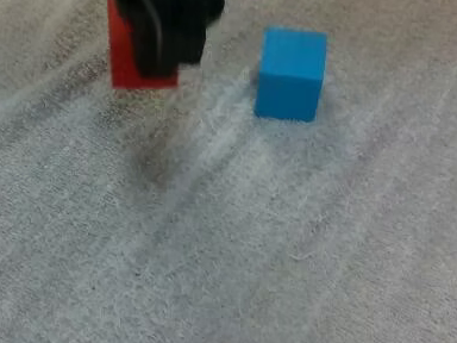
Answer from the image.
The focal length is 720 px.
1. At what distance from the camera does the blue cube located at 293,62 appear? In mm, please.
Looks like 435 millimeters.
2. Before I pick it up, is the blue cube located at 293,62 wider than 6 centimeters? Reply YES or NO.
NO
